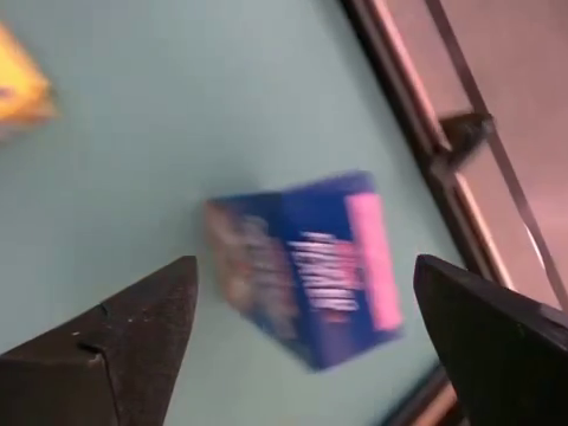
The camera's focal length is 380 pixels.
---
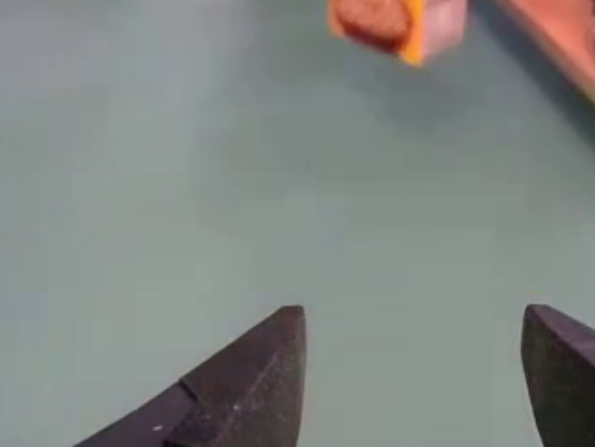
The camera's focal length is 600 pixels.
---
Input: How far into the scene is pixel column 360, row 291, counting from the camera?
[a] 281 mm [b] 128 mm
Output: [a] 281 mm
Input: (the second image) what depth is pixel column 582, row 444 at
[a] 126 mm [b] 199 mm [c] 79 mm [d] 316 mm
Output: [c] 79 mm
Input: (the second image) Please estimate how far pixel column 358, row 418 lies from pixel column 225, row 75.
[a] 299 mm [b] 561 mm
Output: [a] 299 mm
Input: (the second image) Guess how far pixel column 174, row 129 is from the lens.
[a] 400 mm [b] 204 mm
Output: [a] 400 mm
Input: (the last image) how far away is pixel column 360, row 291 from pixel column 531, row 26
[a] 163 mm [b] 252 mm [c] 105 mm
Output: [b] 252 mm
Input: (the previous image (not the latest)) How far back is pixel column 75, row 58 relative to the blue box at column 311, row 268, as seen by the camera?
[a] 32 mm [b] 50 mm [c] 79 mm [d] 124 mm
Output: [c] 79 mm
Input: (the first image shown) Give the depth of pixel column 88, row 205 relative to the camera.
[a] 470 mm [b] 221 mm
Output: [b] 221 mm
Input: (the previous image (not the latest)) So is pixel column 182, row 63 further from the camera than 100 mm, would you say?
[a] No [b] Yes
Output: [b] Yes
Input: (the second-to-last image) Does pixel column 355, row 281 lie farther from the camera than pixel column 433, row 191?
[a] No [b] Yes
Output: [a] No
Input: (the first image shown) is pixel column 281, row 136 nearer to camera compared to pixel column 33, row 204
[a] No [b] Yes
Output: [a] No
